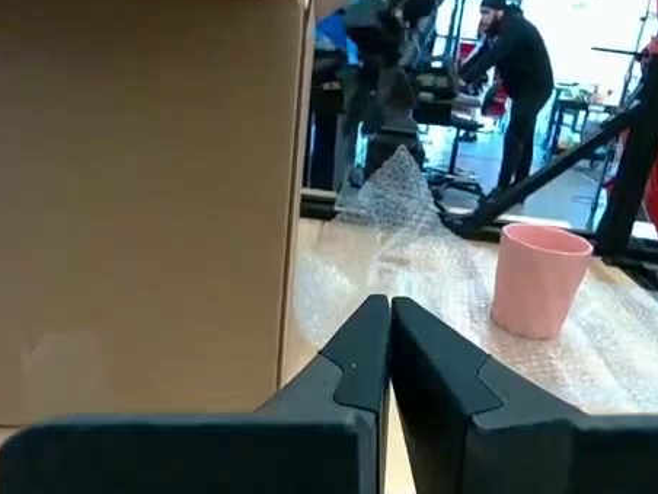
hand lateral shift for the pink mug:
17.8 centimeters right.
